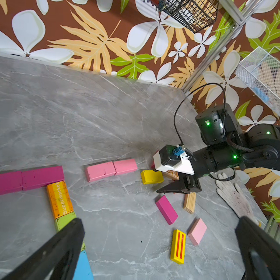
The blocks at (x=166, y=209) lies to the gripper's right.
The blocks at (x=166, y=209) lies at roughly 15.3 inches from the camera.
